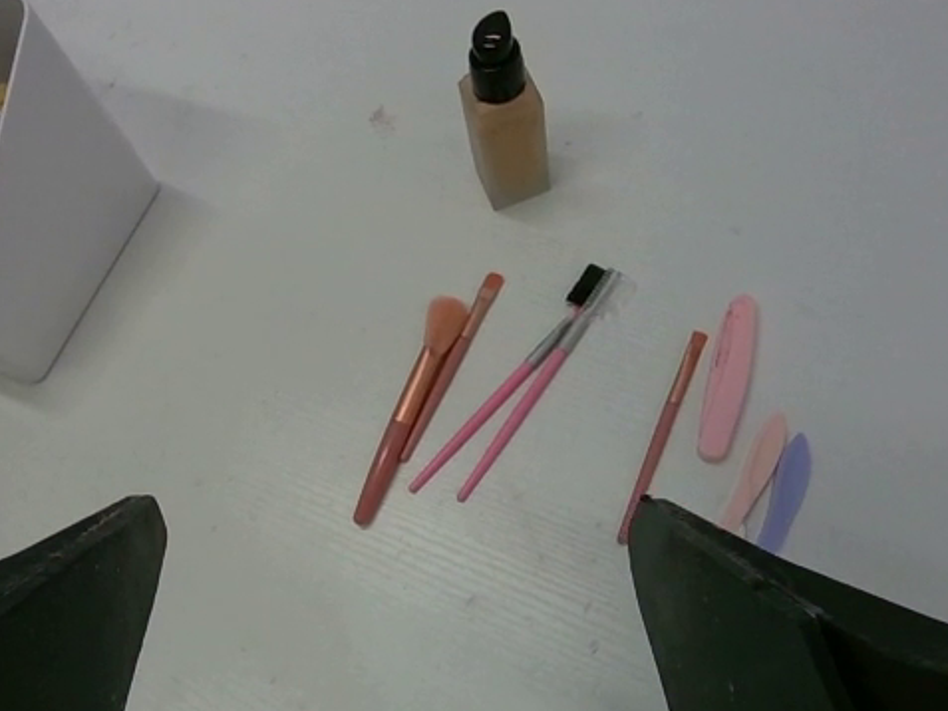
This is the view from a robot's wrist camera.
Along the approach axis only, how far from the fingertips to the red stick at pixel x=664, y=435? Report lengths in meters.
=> 0.131 m.
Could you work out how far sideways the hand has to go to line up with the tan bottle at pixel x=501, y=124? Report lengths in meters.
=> Right 0.048 m.
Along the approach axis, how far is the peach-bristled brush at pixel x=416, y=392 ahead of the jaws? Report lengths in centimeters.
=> 16.3 cm.
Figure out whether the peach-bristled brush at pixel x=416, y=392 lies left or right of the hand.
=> Right.
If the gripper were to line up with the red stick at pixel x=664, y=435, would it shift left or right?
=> Right.
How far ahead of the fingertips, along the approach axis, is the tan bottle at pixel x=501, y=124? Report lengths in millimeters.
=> 241 mm.
